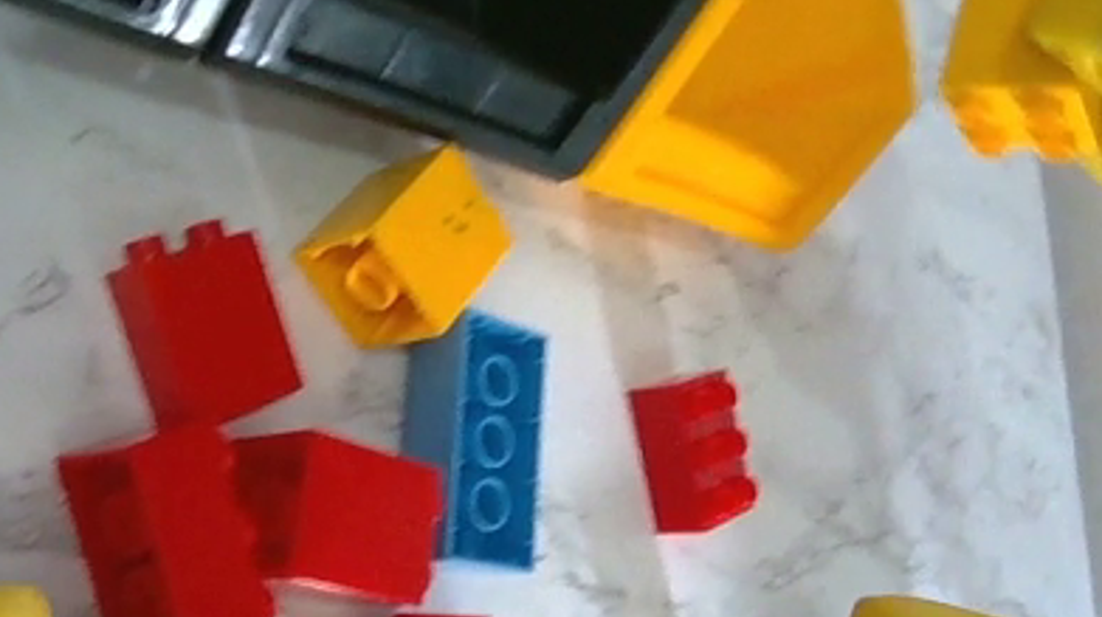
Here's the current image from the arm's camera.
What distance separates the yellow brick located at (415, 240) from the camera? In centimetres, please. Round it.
26cm

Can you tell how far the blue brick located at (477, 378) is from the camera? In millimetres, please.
283mm

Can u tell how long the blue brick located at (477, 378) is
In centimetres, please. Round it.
6cm

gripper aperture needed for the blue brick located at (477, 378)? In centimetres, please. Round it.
4cm

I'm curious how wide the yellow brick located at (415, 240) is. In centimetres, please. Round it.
5cm

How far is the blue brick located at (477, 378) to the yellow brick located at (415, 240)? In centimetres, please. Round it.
4cm

